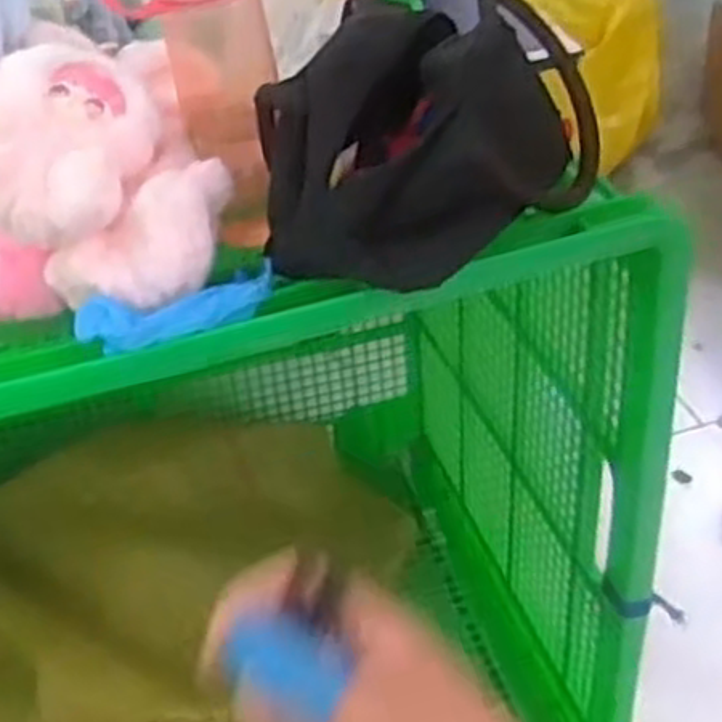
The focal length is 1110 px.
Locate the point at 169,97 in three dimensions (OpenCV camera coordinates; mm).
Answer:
(-135, -186, 773)

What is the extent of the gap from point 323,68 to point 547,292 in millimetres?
368

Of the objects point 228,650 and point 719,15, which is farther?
point 719,15

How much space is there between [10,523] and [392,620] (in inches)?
37.65

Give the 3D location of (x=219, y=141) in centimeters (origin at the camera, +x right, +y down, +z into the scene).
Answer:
(-10.1, -15.6, 78.5)

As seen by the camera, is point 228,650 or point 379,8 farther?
point 379,8

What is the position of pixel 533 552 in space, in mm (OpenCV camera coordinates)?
(182, 203, 1183)

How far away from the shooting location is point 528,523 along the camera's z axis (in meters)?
1.181

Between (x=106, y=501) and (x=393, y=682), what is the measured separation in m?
0.942

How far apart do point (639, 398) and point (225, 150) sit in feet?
1.185

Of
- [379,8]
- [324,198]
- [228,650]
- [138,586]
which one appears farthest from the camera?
[138,586]

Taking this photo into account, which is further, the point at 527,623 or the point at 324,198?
the point at 527,623

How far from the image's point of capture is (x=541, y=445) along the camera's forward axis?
109.4 cm

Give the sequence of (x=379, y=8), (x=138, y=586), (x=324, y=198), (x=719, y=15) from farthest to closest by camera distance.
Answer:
(x=719, y=15) > (x=138, y=586) > (x=379, y=8) > (x=324, y=198)

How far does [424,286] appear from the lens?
28.30 inches

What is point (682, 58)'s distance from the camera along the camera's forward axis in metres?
2.208

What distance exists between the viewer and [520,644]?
4.221ft

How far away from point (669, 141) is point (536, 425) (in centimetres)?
138.0

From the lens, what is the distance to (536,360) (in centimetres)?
105.8

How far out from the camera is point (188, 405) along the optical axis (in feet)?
4.572

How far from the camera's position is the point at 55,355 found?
69.0 centimetres

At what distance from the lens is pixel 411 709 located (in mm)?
355

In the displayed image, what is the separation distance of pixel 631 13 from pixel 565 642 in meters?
1.239
